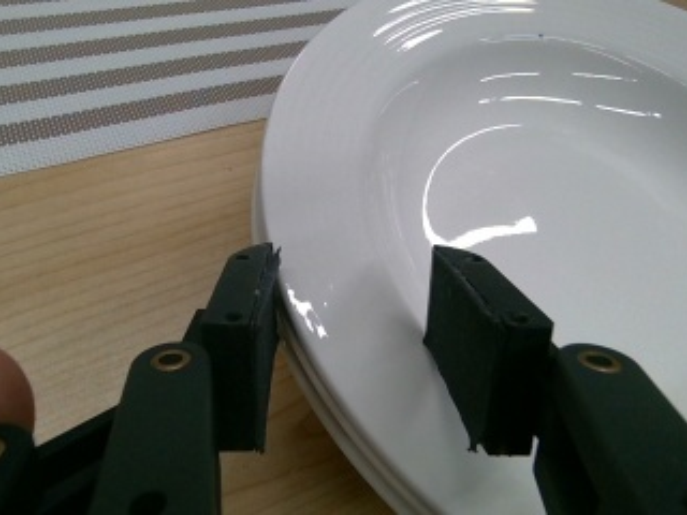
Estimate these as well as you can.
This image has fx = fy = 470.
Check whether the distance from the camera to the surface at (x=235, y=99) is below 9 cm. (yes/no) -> no
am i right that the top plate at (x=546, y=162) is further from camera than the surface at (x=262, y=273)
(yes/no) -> yes
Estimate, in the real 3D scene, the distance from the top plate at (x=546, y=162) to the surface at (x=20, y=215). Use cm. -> I'd say 19.1 cm.
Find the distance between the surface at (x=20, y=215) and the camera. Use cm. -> Somewhere near 14.9 cm.
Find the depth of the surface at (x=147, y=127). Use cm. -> The depth is 18.1 cm.
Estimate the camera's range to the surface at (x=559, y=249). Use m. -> 0.170 m.
